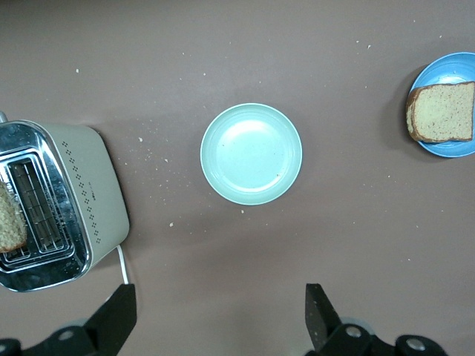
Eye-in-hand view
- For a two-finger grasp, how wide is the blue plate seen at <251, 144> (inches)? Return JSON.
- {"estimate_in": 7.7}
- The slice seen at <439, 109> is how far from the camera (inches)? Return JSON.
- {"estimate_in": 21.1}
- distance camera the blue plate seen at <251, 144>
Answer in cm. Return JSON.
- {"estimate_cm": 57.4}
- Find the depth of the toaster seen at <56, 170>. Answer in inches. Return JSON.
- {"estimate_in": 15.9}
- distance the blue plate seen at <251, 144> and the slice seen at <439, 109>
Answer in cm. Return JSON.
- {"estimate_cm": 36.1}
